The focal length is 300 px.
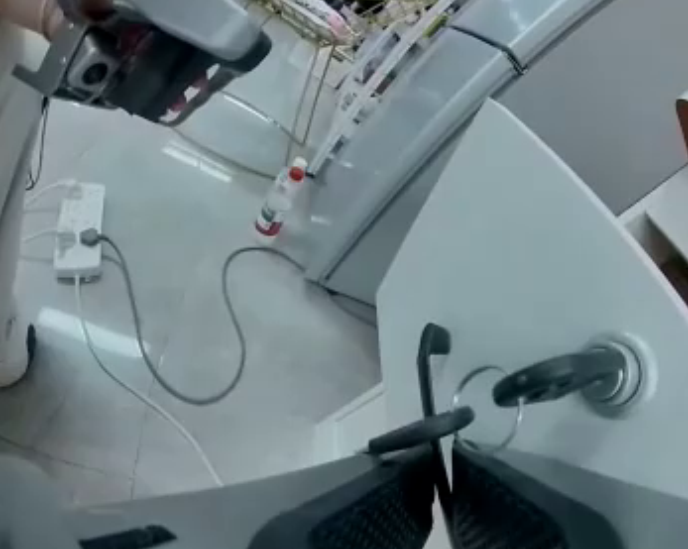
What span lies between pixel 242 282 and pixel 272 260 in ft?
0.370

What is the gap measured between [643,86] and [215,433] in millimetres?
1022

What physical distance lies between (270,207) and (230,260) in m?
0.158

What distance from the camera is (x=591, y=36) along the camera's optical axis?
30.9 centimetres

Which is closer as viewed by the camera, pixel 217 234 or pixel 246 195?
pixel 217 234

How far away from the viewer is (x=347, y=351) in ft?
2.466

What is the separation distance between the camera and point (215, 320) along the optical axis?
2.089 ft

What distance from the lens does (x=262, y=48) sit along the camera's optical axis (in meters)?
0.149

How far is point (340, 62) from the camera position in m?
1.877

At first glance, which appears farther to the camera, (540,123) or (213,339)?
(213,339)

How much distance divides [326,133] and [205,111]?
0.579 metres

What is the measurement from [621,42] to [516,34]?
20.0 centimetres

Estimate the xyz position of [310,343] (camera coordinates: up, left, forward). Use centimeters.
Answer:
(-16.1, 8.2, 71.4)

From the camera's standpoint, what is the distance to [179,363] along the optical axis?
0.545m

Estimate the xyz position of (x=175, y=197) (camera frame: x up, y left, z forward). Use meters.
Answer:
(0.194, 0.434, 0.764)

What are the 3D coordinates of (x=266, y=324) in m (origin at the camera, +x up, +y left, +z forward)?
(-0.108, 0.175, 0.690)

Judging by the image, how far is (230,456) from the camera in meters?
0.483

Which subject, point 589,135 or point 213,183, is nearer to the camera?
point 589,135

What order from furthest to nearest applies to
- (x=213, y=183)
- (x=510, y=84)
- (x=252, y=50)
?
(x=213, y=183)
(x=510, y=84)
(x=252, y=50)

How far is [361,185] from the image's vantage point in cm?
66.6

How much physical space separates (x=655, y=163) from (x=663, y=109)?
147mm

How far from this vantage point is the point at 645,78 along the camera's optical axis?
1.055 ft

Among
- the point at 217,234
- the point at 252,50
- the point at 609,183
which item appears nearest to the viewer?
the point at 252,50
